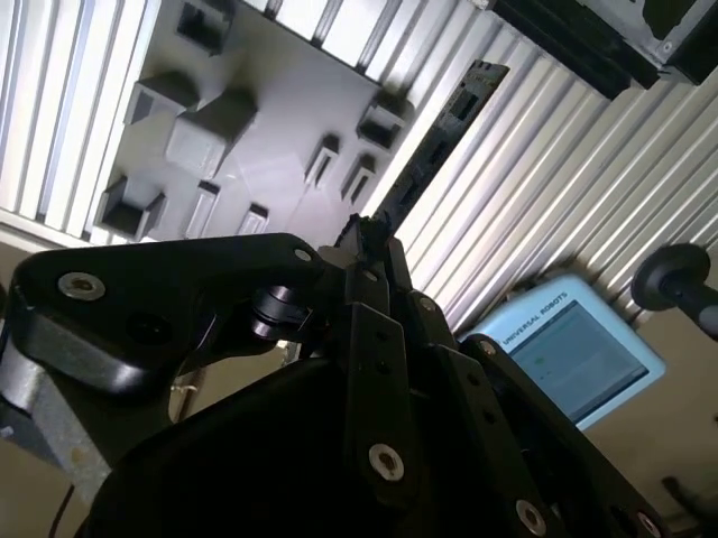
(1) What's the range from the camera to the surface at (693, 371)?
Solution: I'd say 68.2 in.
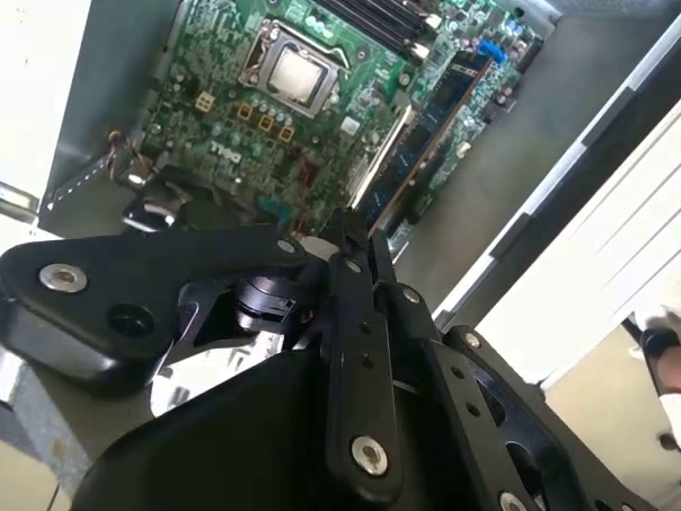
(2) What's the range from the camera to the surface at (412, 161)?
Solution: I'd say 5.8 in.
